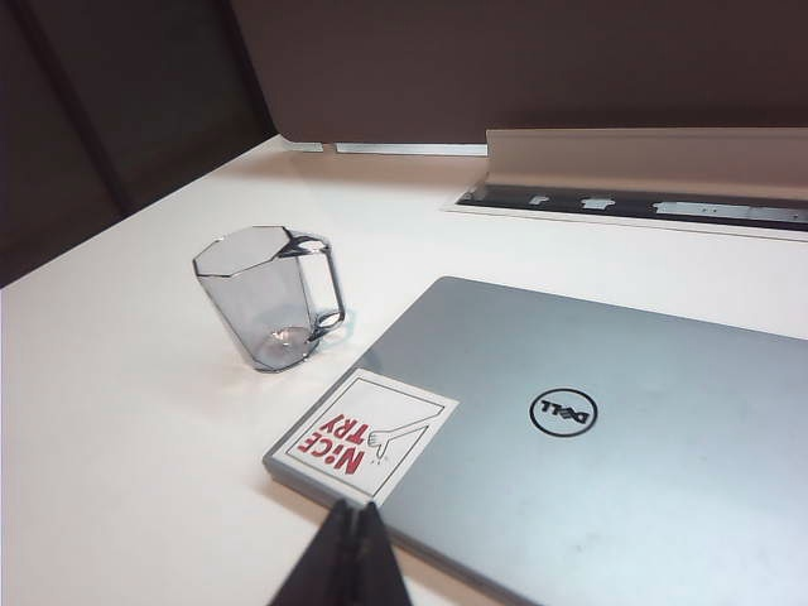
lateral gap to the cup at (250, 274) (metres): left 0.116
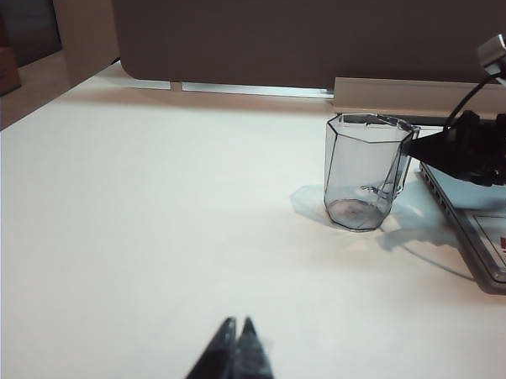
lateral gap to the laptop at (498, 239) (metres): right 0.212
